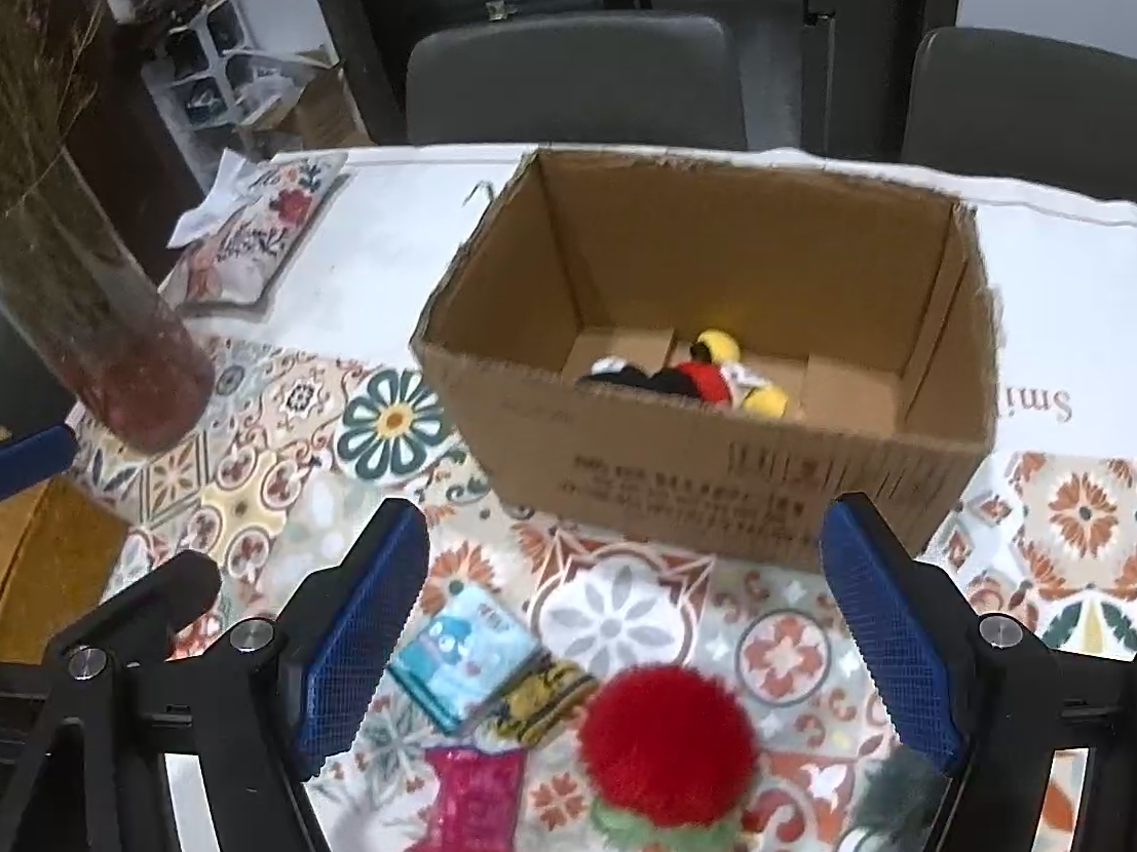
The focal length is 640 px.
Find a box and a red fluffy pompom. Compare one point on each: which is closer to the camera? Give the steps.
Box: pixel (848, 288), depth ≈ 34.0 cm
Red fluffy pompom: pixel (666, 742), depth ≈ 21.3 cm
Depths: 21.3 < 34.0
Answer: red fluffy pompom
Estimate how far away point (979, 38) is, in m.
0.502
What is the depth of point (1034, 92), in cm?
50.4
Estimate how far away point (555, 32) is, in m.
0.595
